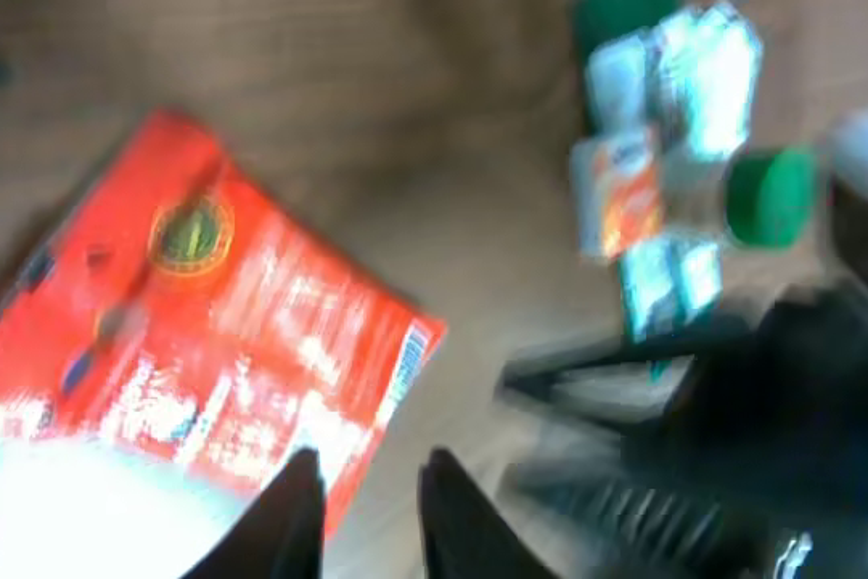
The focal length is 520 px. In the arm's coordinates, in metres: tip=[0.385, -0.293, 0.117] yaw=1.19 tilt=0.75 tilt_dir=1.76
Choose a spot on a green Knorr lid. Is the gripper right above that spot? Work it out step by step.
Green Knorr lid: pixel (769, 206)
Where the gripper would land: (179, 371)
Offset right in the image ~ 0.341 m
Offset up in the image ~ 0.070 m
Image right, in the arm's axes = (cos(yaw), sin(yaw)) = (cos(1.19), sin(1.19)) = (0.372, 0.928)
Image up, in the arm's axes = (-sin(yaw), cos(yaw)) = (-0.928, 0.372)
Move = offset right * image right + offset up * image up = 0.341 * (0.372, 0.928) + 0.070 * (-0.928, 0.372) = (0.062, 0.342) m
Goal = tip + move = (0.385, -0.293) + (0.062, 0.342) = (0.447, 0.049) m
Distance to move = sqrt(0.062**2 + 0.342**2) = 0.348 m
Lined up (within 0.02 m)? 0.348 >= 0.02, so no
